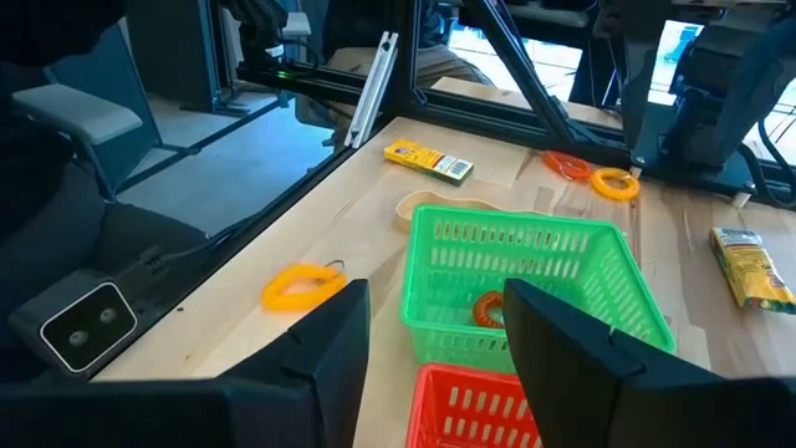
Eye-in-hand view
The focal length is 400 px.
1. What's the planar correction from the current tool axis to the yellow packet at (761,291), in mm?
Move 258mm right and 100mm down.
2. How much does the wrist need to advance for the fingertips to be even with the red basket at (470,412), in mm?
66mm.
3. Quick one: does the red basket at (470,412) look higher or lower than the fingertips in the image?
In the image, the red basket at (470,412) appears lower than the fingertips.
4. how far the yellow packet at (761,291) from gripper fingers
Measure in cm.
Approximately 32.5cm.
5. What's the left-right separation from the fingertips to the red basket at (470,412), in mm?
Just about 23mm right.
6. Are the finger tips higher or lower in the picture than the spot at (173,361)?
The finger tips are higher in the picture.
